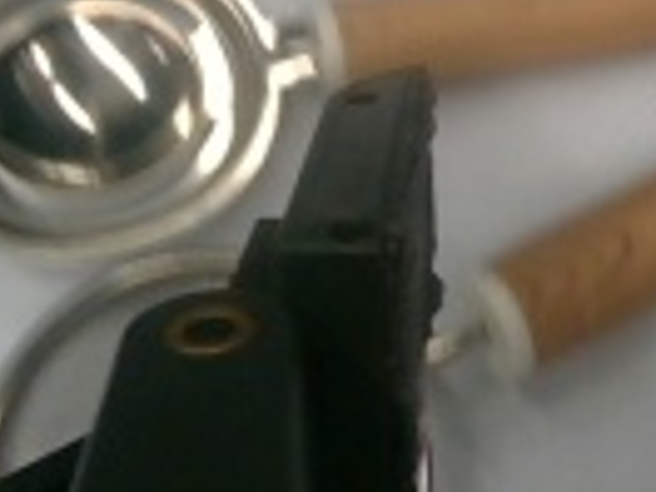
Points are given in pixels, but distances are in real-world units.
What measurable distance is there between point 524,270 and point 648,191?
0.03 metres

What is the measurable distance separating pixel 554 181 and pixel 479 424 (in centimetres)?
5.4

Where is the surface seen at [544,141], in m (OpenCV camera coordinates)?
(0.047, -0.023, 0.229)

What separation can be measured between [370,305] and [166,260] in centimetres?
14.3

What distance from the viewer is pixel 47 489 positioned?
0.238ft

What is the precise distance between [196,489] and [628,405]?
164 mm

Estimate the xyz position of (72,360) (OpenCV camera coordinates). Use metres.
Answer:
(-0.046, 0.020, 0.209)

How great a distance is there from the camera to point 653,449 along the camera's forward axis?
20.7cm

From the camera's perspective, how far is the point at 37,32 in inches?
8.69

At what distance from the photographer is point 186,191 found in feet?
0.69

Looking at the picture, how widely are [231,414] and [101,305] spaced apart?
151 mm

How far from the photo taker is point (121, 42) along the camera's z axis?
0.724ft

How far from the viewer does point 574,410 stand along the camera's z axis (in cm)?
21.0

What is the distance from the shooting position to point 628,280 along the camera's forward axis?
192 millimetres

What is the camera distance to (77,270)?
21.5cm

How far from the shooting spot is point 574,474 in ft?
0.68

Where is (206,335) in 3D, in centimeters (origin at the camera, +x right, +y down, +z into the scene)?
(-0.8, 0.6, 7.5)

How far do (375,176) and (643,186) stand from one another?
13.1 centimetres
